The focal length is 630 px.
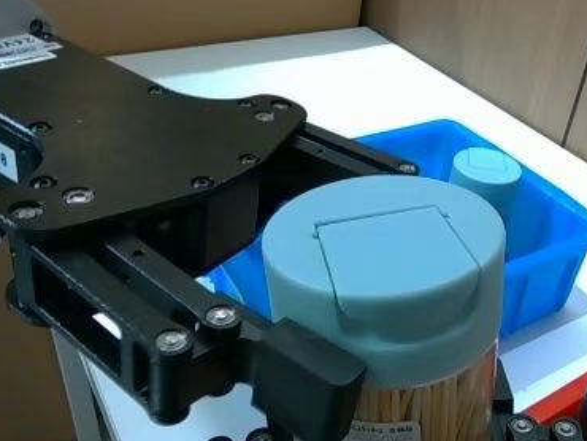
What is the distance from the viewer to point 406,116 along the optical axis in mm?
670

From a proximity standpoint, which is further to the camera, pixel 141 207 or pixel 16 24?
pixel 16 24

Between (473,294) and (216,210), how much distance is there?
0.210 feet

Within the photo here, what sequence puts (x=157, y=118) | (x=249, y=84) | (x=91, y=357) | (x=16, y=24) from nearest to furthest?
(x=91, y=357), (x=157, y=118), (x=16, y=24), (x=249, y=84)

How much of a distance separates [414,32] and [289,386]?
760 mm

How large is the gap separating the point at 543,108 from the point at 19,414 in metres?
0.84

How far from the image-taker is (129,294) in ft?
0.39

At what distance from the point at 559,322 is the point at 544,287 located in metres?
0.04

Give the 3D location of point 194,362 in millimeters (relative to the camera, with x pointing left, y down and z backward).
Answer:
(16, 24, -110)

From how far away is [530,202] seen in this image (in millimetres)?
438

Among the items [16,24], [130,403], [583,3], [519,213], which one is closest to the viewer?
[16,24]

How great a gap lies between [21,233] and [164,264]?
0.087ft

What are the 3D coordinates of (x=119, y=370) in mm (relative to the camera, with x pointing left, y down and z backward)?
(31, 27, -120)

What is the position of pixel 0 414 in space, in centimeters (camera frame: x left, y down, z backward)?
(41.1, 27.5, -95.5)

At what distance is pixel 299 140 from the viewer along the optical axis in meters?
0.17

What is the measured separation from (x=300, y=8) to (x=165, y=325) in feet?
2.54

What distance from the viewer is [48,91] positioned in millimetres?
166

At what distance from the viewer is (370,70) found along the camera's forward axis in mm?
762

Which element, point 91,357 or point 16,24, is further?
point 16,24

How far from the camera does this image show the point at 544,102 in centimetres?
64.1

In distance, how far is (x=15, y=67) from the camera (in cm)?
17.5

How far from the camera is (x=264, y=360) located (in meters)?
0.12

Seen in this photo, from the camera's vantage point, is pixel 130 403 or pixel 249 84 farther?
pixel 249 84
